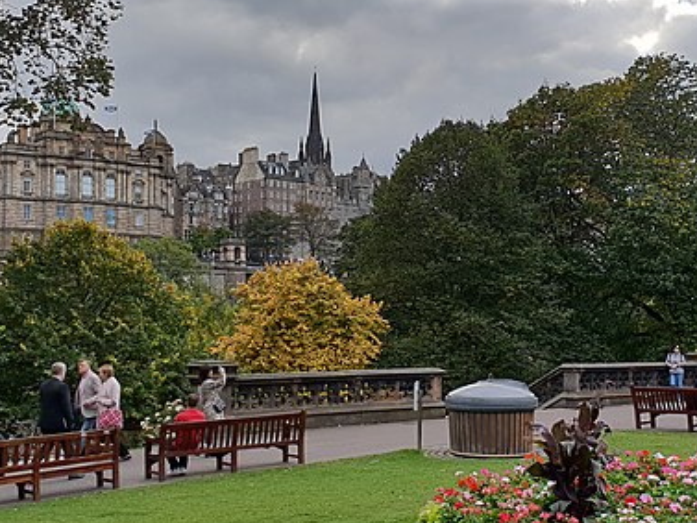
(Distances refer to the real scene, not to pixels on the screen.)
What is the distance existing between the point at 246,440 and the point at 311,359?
13.7m

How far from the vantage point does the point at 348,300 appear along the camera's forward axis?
99.4 ft

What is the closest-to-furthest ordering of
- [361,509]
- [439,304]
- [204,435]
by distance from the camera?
[361,509] < [204,435] < [439,304]

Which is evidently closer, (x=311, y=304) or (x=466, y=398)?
(x=466, y=398)

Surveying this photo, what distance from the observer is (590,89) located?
41270mm

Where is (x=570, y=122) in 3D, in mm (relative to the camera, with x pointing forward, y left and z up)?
(40367, -8245, 5148)

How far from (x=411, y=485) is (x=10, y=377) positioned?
11.9 m

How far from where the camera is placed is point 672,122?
4402cm

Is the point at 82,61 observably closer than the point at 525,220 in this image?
Yes

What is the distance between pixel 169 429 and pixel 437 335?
2198 centimetres

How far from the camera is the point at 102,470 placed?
1430 cm

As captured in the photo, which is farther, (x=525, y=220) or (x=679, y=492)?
(x=525, y=220)

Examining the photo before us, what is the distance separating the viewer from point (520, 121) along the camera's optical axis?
41.7m

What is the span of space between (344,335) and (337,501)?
59.7 feet

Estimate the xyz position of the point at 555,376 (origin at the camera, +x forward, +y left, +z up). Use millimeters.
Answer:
(27486, -5274, -2915)

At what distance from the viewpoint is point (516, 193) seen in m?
38.6

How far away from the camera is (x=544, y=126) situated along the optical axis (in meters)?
41.3

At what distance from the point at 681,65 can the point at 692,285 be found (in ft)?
39.8

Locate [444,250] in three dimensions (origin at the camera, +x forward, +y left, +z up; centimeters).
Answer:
(3785, -335, 38)

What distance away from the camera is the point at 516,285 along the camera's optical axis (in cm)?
3664

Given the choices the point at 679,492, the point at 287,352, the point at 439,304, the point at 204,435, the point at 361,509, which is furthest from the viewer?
the point at 439,304

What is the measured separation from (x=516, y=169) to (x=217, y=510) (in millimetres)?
29297

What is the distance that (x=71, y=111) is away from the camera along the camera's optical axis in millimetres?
22379
